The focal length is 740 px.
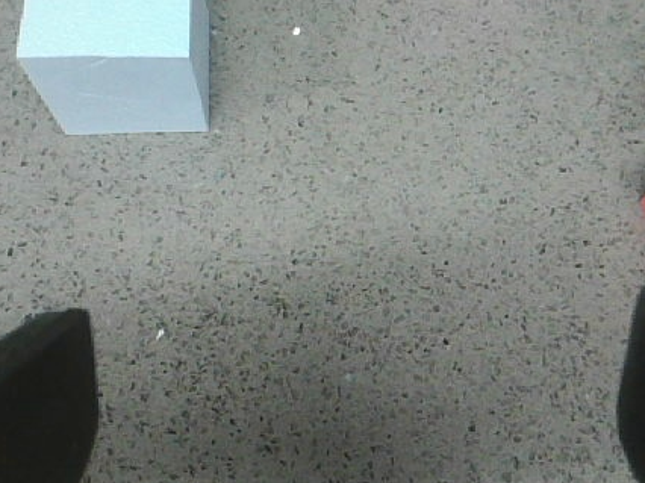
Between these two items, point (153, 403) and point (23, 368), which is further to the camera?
point (153, 403)

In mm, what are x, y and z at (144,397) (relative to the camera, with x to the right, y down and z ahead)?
(-66, 57, 286)

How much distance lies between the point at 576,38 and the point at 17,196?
0.258 meters

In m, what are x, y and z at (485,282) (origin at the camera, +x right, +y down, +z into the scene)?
(0.067, 0.017, 0.303)

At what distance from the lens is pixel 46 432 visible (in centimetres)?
8.9

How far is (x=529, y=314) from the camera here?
0.299 metres

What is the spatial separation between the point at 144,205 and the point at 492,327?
0.150 m

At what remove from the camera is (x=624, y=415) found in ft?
0.324

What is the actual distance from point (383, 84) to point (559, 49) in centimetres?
8.6

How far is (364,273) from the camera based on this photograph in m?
0.303

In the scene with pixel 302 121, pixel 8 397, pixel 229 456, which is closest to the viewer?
pixel 8 397

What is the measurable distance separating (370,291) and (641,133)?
0.472 ft

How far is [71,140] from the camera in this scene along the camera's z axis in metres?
0.319

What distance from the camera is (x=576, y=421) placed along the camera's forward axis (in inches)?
11.28

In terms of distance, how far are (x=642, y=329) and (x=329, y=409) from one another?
0.666 feet

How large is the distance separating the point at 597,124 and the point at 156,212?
197mm

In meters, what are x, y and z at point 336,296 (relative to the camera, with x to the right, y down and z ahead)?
(0.006, 0.022, 0.300)

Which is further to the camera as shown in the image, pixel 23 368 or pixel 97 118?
pixel 97 118

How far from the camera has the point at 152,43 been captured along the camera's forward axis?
266 mm

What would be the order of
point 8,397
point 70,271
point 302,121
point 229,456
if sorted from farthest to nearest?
1. point 302,121
2. point 70,271
3. point 229,456
4. point 8,397

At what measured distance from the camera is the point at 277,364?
29.1 cm

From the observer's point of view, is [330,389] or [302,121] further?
[302,121]

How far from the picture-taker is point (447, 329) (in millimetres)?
297
